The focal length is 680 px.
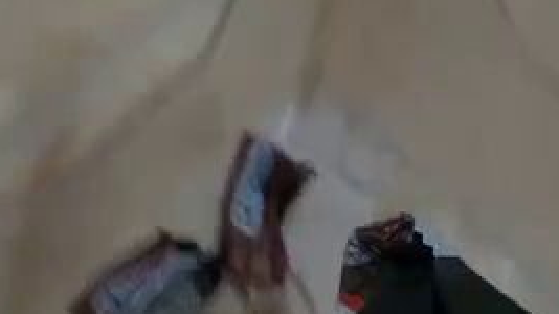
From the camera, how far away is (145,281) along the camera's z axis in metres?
0.216

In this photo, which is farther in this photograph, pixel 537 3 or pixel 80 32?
pixel 537 3

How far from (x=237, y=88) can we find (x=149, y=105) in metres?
0.032

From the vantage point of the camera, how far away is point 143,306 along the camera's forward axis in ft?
0.704

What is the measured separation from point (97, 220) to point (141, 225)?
14 mm

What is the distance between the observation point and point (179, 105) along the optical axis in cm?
24.8

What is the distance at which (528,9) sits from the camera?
0.907 feet

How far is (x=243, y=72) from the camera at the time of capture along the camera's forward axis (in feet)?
0.834

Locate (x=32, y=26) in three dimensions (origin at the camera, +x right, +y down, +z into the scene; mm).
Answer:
(-86, -46, 250)

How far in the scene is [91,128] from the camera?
242 millimetres

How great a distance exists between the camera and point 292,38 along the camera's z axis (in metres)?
0.260

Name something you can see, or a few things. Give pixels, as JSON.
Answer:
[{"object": "small brown wrapped candy", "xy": [379, 243]}]

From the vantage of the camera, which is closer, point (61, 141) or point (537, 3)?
point (61, 141)

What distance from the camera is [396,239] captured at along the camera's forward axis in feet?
0.370

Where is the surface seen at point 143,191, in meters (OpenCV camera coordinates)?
(-0.046, 0.012, 0.238)

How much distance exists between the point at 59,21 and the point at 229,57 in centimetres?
6.1

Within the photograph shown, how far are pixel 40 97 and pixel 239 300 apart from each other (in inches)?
3.85
